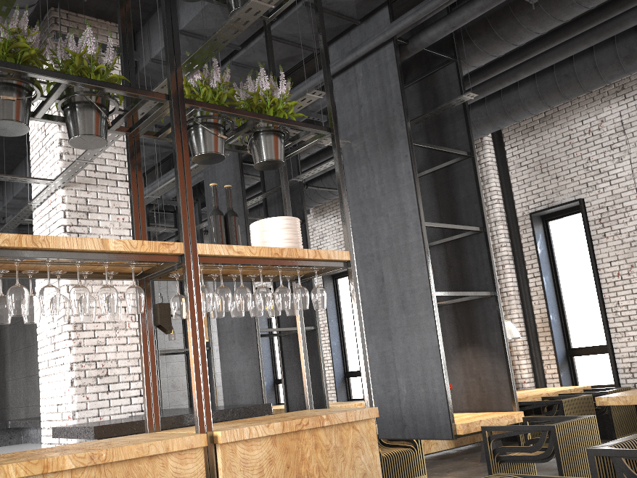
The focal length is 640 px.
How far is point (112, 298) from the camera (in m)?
3.529
